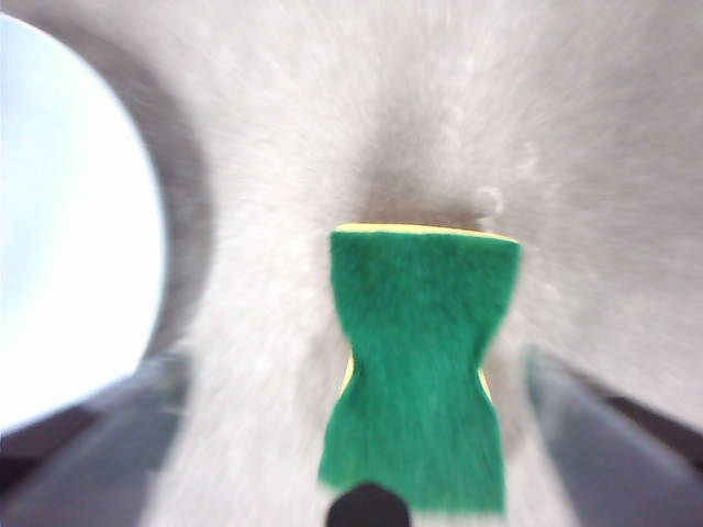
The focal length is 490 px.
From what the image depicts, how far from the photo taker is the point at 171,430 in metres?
0.09

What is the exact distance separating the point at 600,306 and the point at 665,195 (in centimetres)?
4.8

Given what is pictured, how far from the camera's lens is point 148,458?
62mm

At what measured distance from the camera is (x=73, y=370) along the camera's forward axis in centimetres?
21.3

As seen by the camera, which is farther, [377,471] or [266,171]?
[266,171]

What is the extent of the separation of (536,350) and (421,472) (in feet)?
0.22

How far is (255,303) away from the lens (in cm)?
20.9

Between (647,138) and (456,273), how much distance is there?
9.5 centimetres

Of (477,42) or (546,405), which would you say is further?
(477,42)

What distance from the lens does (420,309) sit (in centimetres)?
16.7

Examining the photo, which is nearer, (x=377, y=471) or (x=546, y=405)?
(x=546, y=405)

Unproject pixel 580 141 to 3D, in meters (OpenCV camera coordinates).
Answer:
(0.085, -0.047, 0.191)

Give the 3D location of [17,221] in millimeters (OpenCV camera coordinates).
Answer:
(-149, -18, 216)

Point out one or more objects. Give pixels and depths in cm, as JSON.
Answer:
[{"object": "sponge", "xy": [420, 368], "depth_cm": 16.9}]

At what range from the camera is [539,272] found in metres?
0.19

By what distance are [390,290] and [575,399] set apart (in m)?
0.07

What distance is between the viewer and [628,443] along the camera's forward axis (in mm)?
87

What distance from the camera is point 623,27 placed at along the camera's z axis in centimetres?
18.8
